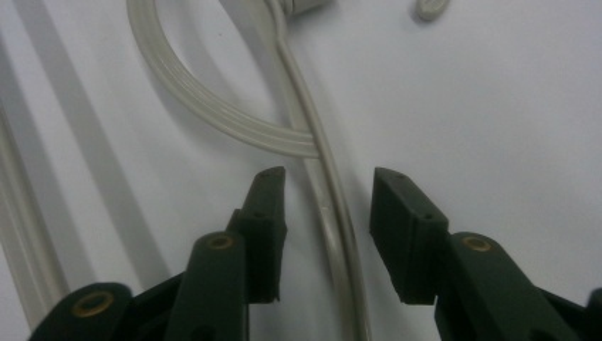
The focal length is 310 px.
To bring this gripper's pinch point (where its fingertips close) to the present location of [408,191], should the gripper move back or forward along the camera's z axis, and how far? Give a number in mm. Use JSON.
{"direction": "back", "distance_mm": 31}

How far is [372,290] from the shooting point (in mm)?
109

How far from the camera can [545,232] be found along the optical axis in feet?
0.37

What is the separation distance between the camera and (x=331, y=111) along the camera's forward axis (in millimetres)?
122

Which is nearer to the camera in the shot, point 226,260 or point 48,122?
point 226,260

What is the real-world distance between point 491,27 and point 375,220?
103 millimetres

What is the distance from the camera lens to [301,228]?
0.11 meters

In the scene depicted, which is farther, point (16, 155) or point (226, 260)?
point (16, 155)

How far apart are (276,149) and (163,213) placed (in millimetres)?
49

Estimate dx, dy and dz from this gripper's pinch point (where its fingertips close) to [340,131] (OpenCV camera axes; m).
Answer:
(0.007, -0.024, 0.008)

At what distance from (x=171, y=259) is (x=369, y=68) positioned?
0.348ft

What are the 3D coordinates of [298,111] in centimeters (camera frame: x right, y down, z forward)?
(0.0, -2.2, 11.0)

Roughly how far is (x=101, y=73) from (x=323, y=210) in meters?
0.10

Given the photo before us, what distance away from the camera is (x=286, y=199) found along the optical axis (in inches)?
4.52

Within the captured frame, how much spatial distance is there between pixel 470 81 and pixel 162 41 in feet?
0.40

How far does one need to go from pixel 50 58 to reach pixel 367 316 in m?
0.16

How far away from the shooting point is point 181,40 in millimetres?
127

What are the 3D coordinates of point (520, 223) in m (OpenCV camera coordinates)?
(0.082, 0.019, 0.114)

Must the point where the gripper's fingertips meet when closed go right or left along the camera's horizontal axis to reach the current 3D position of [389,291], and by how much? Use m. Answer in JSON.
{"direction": "right", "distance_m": 0.023}

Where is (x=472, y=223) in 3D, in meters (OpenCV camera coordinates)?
(0.064, 0.019, 0.114)

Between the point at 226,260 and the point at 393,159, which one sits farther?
the point at 393,159

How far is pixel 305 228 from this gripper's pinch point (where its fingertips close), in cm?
1.4

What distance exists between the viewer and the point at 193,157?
11.8 centimetres

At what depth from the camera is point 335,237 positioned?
106mm

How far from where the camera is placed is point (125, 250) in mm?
111
